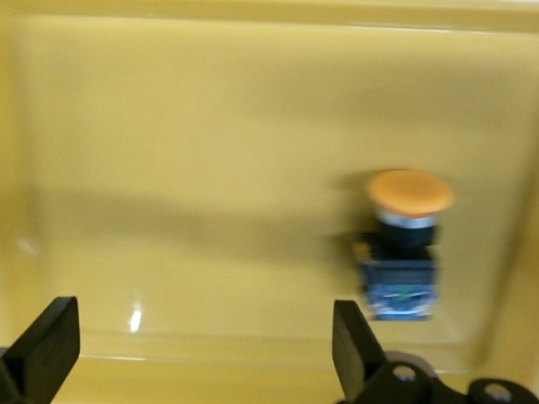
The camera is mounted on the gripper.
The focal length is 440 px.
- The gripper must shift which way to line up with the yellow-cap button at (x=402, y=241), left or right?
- Right
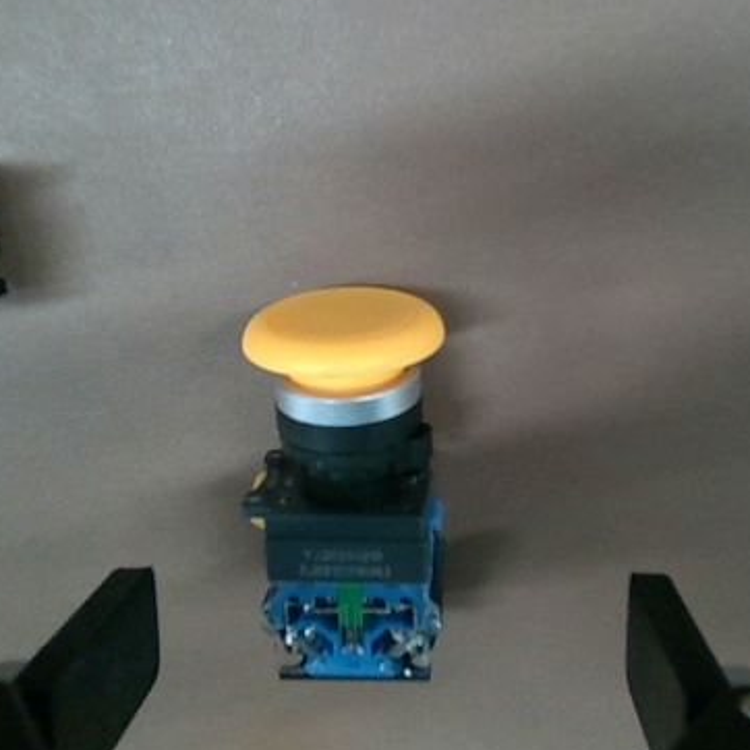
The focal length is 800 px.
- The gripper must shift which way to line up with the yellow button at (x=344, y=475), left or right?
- Left
